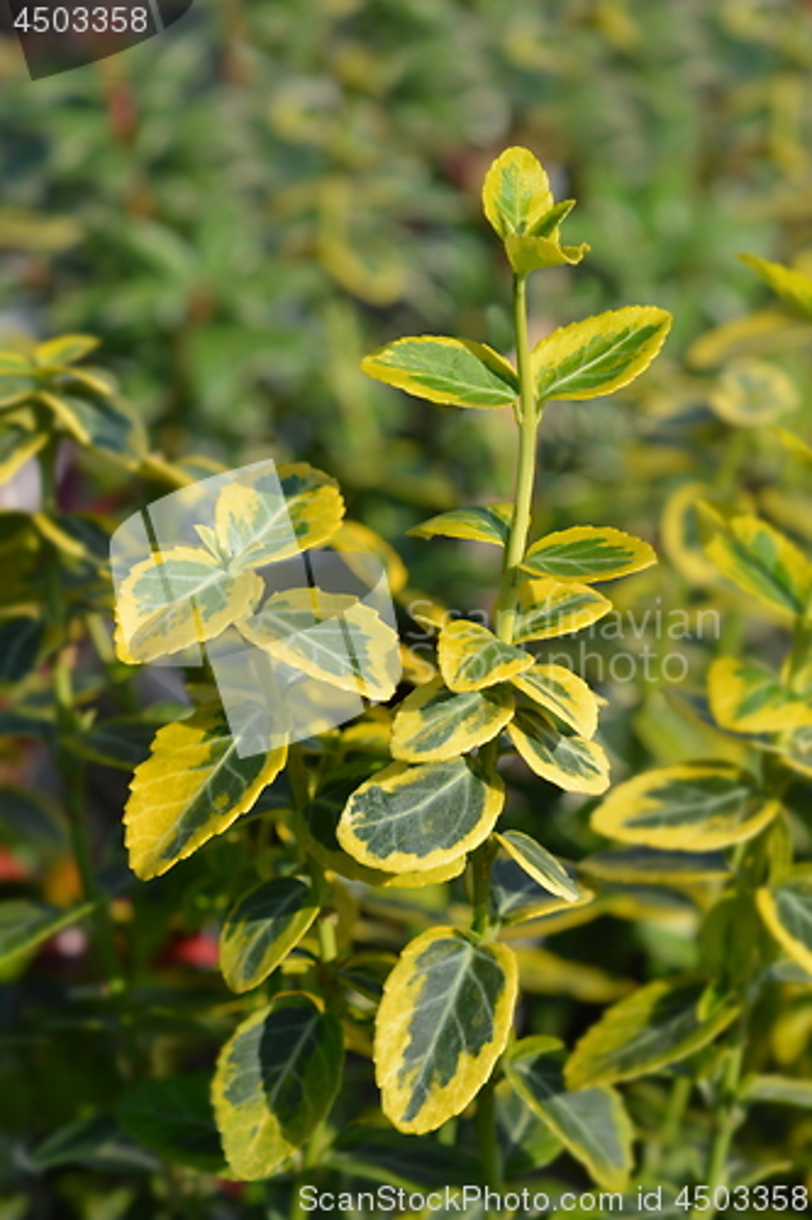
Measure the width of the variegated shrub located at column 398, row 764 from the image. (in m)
around 0.092 metres
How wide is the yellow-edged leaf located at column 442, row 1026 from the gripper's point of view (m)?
around 0.024 metres
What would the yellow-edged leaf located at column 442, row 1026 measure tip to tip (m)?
around 0.037 metres
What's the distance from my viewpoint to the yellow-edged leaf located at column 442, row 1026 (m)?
around 0.304 metres
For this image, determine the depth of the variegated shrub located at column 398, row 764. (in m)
around 0.305 metres
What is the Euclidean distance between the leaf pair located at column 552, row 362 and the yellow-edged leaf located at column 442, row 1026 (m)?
around 0.126 metres
